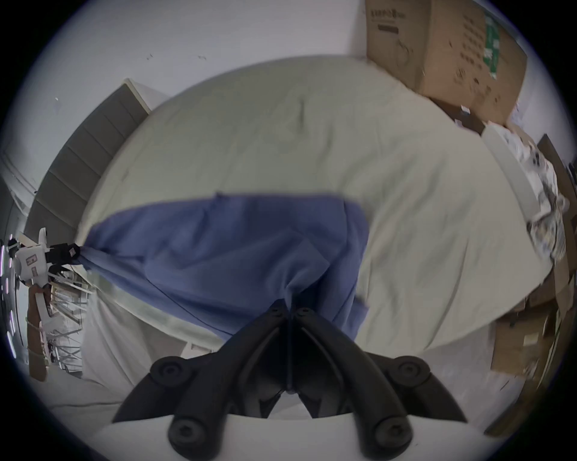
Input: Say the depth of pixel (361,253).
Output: ~171 millimetres
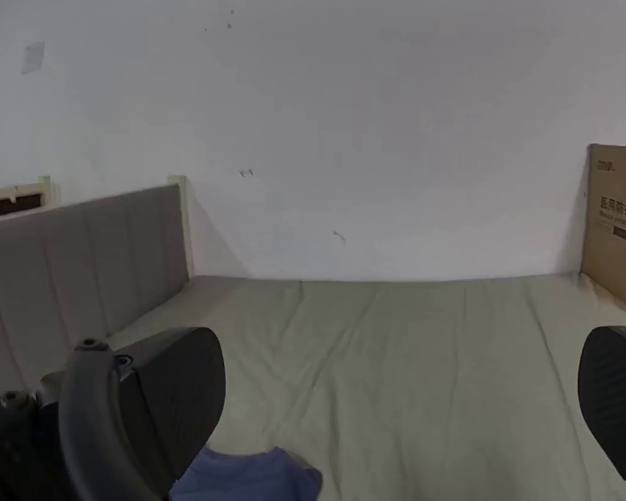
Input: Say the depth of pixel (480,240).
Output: ~1105 millimetres
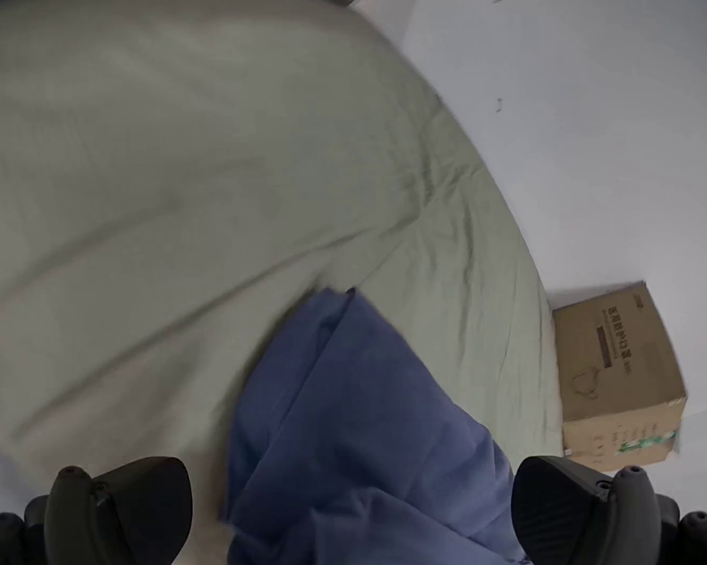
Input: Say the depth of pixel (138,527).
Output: ~41 millimetres
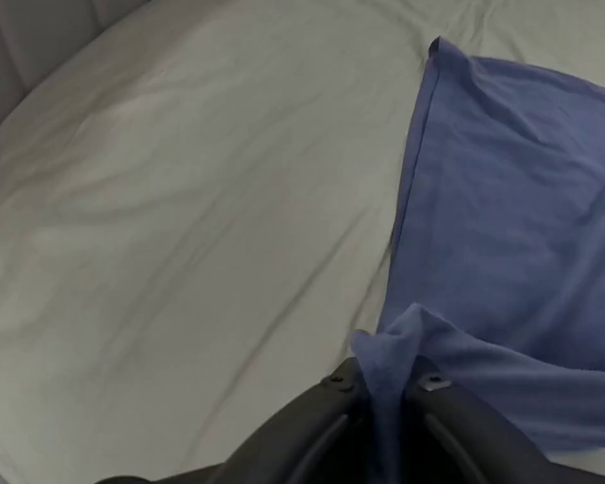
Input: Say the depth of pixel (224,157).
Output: ~284 millimetres
